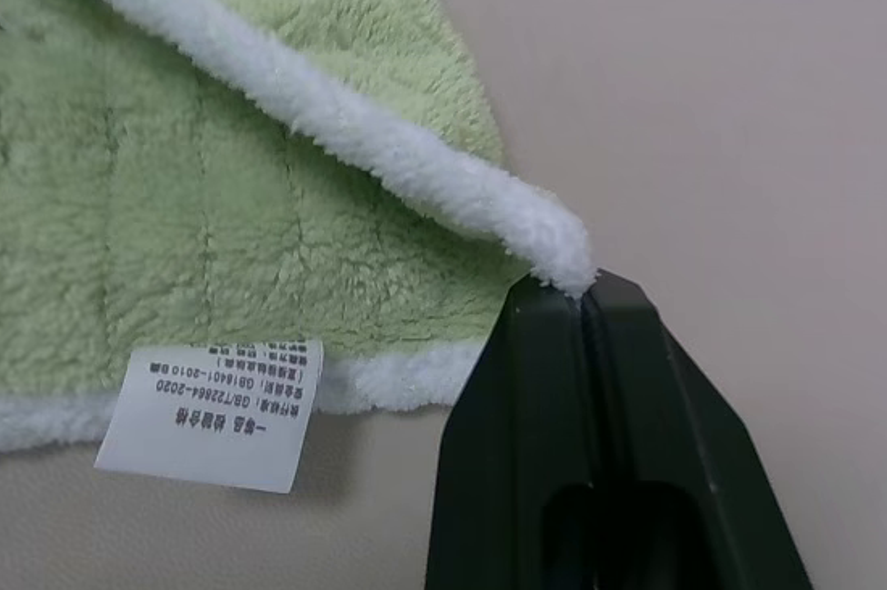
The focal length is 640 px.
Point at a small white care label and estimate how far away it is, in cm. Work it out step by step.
Location: (208, 415)
Edge pixels: (121, 393), (306, 417)
Size in pixels = sqrt((306 - 121)^2 + (417 - 393)^2) = 187 px
Physical size ≈ 2.4 cm
Depth = focal length * physical size / size in pixels = 640 * 2.4 / 187 = 8.2 cm
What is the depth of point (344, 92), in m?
0.086
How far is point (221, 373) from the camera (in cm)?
8.9
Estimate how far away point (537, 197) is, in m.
0.084
